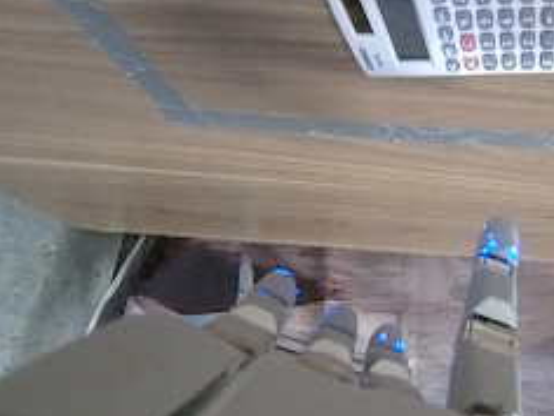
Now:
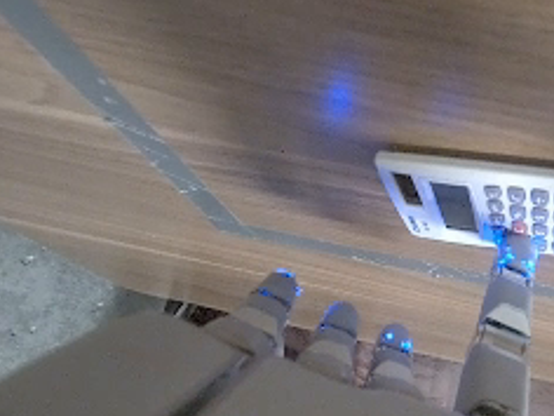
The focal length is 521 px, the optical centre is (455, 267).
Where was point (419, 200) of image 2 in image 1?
[368, 27]
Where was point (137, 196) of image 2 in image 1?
[81, 91]
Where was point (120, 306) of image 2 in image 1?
[75, 251]
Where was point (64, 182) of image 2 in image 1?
[0, 86]
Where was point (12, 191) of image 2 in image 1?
out of view
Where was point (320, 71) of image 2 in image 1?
out of view
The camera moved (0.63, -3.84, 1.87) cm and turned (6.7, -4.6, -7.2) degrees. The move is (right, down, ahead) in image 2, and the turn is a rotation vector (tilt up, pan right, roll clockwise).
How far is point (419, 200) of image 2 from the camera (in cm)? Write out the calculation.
Same point in image 1: (368, 27)
Lens distortion: small, but non-square pixels can throw off triangulation
Estimated depth ≈ 18.8 cm
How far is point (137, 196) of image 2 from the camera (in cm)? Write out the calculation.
Same point in image 1: (81, 91)
Lens distortion: small, but non-square pixels can throw off triangulation
Estimated depth ≈ 27.2 cm
